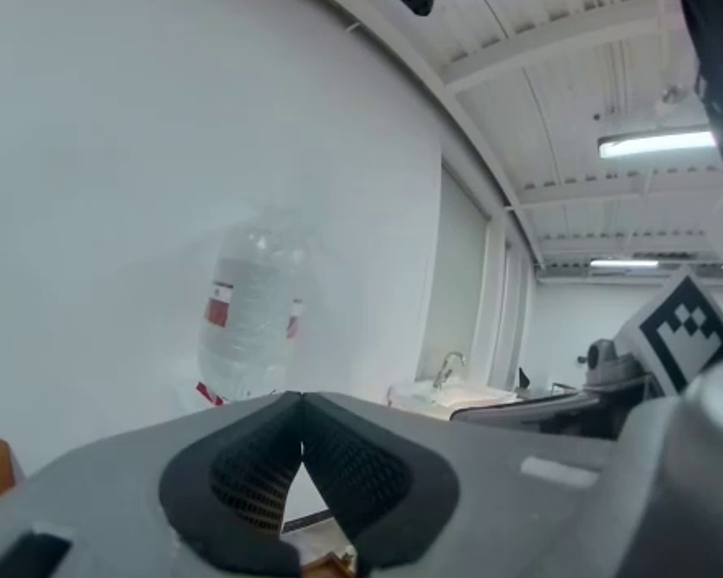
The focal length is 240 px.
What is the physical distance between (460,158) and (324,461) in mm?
2614

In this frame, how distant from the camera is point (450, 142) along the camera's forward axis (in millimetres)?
1964

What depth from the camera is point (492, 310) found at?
116.70 inches

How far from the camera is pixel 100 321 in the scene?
41.6cm

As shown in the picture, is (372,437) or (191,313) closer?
(372,437)

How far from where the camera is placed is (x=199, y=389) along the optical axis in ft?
1.673

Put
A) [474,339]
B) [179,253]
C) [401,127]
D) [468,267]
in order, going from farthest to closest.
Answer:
1. [474,339]
2. [468,267]
3. [401,127]
4. [179,253]

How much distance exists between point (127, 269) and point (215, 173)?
0.393m

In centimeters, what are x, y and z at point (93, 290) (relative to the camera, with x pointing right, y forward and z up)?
(-67.9, 40.1, -1.6)

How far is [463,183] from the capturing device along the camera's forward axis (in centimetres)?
252.8

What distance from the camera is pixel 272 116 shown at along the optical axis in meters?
0.742

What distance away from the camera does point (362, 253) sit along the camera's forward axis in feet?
3.608

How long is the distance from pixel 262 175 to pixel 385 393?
1.194 meters

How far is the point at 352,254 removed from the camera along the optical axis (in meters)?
1.053

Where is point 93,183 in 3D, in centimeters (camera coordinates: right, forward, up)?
(-68.8, 37.1, 28.1)

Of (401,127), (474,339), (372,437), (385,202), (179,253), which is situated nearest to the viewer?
(372,437)

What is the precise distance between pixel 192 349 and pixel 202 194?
47.4 cm

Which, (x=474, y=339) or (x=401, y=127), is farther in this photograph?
(x=474, y=339)

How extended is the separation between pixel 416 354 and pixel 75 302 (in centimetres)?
159.1

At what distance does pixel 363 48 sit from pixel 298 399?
5.942 ft

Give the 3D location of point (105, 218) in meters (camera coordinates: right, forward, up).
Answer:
(-0.658, 0.407, 0.181)

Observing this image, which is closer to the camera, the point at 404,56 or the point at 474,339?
the point at 404,56

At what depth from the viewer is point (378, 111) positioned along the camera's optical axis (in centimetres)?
119.5
